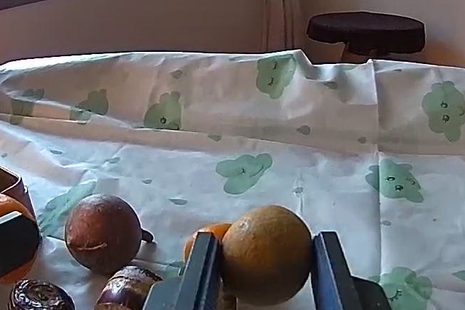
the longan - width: 23 millimetres
